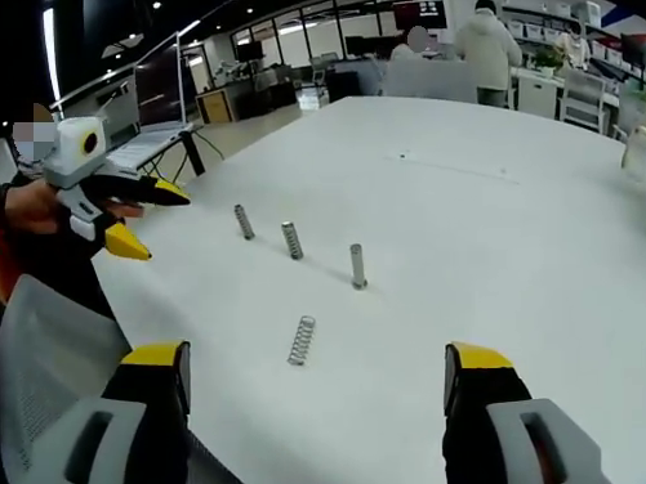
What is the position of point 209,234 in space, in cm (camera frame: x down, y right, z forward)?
(-1.1, -19.8, 45.0)

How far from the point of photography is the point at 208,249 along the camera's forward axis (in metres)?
0.42

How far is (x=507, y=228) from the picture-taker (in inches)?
13.01

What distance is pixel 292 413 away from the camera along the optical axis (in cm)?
20.7

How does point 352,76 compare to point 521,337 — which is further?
point 352,76

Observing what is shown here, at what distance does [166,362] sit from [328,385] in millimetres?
178

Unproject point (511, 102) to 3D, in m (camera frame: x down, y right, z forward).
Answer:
(-1.318, 1.843, 1.915)

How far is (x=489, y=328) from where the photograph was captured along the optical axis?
0.758 ft

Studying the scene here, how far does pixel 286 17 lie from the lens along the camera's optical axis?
14.580 feet

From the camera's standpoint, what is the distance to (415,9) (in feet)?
7.15

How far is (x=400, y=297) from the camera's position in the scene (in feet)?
0.94

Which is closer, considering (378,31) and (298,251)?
(298,251)

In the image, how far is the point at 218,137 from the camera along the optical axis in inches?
155.55

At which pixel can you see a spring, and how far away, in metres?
(302, 341), 0.266 metres

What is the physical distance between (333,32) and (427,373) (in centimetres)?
643.3

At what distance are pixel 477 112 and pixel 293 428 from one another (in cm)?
100.6

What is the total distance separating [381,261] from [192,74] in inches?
249.89

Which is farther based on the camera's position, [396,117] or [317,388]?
[396,117]
